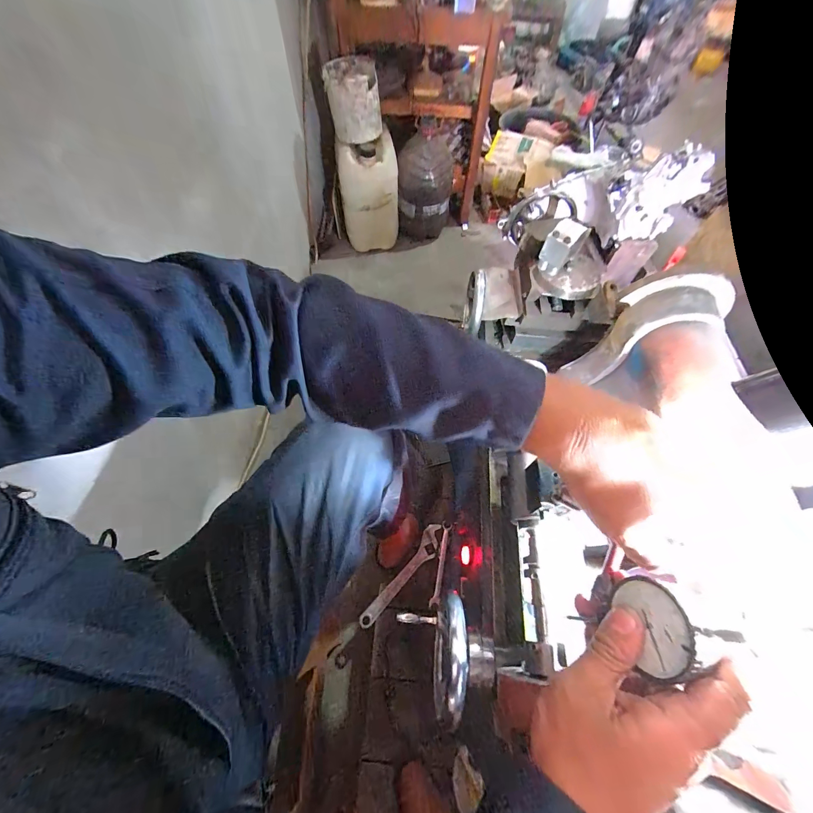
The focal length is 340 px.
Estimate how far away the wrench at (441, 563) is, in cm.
85.1
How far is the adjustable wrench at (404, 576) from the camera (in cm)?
83.1
